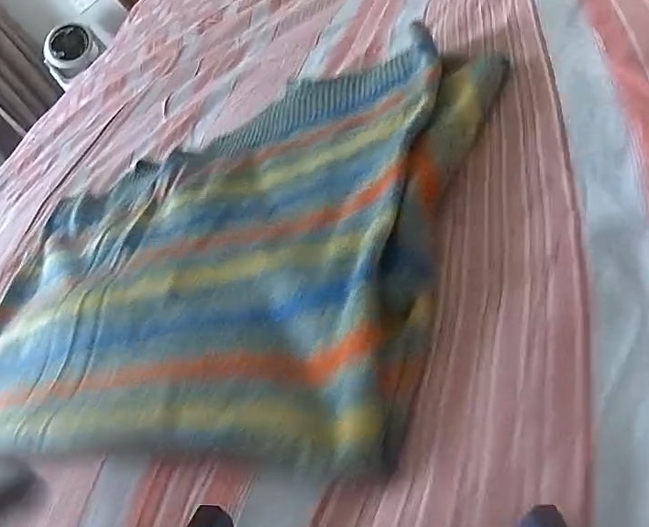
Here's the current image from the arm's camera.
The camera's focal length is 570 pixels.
how far away is the spot at pixel [599, 416] from the spot at pixel [350, 126]
I need it in cm. Answer in a sentence.

The Euclidean distance from the spot at pixel [350, 126] to the spot at pixel [599, 416] measures 22.7 cm.

how far away is the spot at pixel [348, 213] from the spot at pixel [416, 262]
I need it in cm. Answer in a sentence.

The Euclidean distance from the spot at pixel [416, 262] to the spot at pixel [348, 213] measures 5.5 cm.

how far away is the spot at pixel [303, 20] from the spot at pixel [115, 375]
I need it in cm. Answer in a sentence.

The Euclidean distance from the spot at pixel [115, 375] to the spot at pixel [303, 20] measures 45.5 cm.

The spot at pixel [303, 20] vs the spot at pixel [348, 213], which is nearer the lens? Answer in a sentence.

Checking the spot at pixel [303, 20] against the spot at pixel [348, 213], the one with less depth is the spot at pixel [348, 213].

please estimate depth for the spot at pixel [434, 34]
I need it in cm. Answer in a sentence.

Seen from the camera, the spot at pixel [434, 34] lies at a depth of 35.7 cm.

distance from camera to the spot at pixel [599, 416] (cm)? Answer in a sentence.

From the lens, the spot at pixel [599, 416] is about 13.3 cm away.

Is the spot at pixel [350, 126] located more distant from the camera compared to the spot at pixel [416, 262]? Yes or no?

Yes.

Would the spot at pixel [115, 375] be more than 60 cm from the camera in this shot? Yes or no?

No.

